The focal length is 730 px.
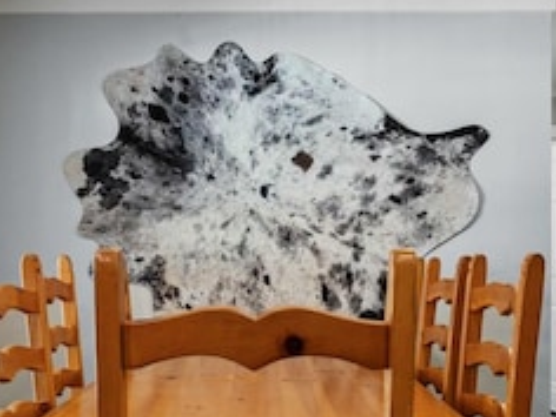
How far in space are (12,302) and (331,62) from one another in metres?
2.26

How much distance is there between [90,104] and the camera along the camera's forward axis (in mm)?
3559

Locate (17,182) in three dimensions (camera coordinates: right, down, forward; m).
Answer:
(-1.27, -0.12, 3.52)

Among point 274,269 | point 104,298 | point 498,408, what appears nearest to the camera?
point 104,298

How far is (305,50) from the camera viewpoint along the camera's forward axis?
11.8ft

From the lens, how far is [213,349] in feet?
2.89

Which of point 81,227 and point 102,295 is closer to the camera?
point 102,295

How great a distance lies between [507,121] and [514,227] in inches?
20.2

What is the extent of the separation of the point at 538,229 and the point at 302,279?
116 centimetres

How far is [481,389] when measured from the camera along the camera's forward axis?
3475 mm

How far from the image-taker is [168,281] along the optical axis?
345cm

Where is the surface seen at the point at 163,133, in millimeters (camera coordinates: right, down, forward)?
(-554, -351, 3539)

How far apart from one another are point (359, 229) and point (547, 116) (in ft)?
3.50

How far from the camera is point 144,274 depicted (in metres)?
3.44

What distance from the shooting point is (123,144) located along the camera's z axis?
353 cm

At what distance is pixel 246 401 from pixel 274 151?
1.88m

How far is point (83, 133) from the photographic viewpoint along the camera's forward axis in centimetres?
355

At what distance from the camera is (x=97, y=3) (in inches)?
141

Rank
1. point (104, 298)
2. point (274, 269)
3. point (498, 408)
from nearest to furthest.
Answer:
point (104, 298)
point (498, 408)
point (274, 269)

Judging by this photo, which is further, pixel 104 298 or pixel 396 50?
pixel 396 50

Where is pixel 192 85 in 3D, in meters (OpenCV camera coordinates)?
(-0.42, -0.58, 3.57)

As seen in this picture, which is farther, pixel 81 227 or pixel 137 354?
pixel 81 227

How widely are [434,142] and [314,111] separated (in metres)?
0.60
